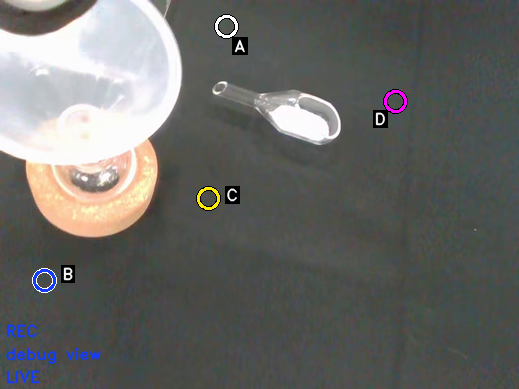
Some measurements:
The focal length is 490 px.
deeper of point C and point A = point A
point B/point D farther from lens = point D
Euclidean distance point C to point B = 12 cm
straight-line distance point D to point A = 16 cm
